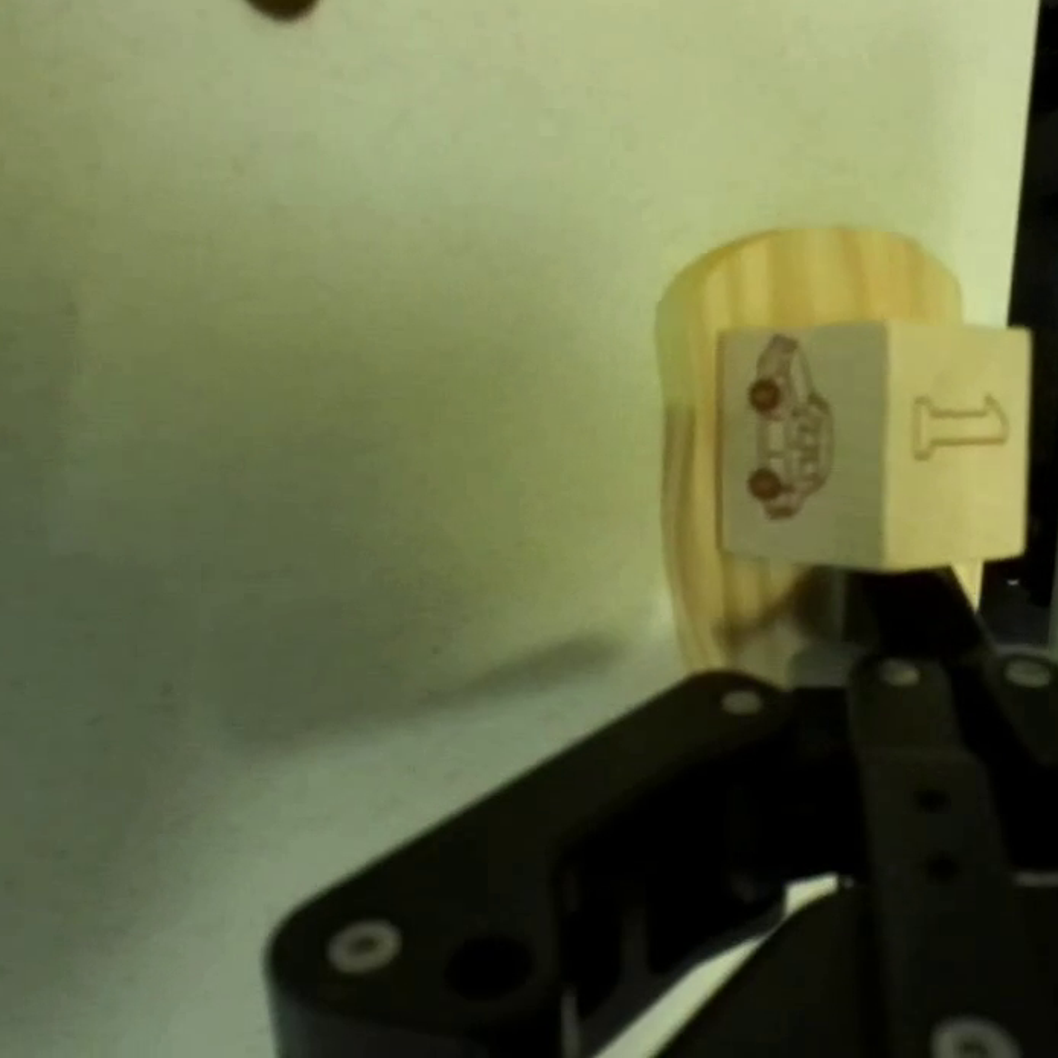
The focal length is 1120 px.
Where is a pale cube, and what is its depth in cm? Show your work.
Pixel: (836, 445)
Endpoints: (718, 446), (1029, 446)
Size in the image = 1029 - 718 = 311 px
Physical size ~ 4.3 cm
Depth = focal length * physical size / size in the image = 1120 * 4.3 / 311 = 15.5 cm
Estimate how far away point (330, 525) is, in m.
0.132
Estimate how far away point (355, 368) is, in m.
0.132
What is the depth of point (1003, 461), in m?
0.152
